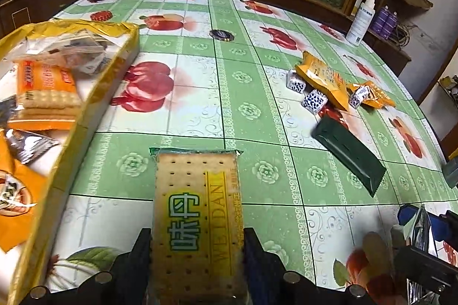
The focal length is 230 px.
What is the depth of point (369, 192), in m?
0.18
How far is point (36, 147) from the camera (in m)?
0.14
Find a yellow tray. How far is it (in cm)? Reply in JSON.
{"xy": [88, 116], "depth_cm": 14.8}
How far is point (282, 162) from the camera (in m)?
0.18
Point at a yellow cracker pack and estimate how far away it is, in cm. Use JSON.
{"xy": [196, 220], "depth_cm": 11.3}
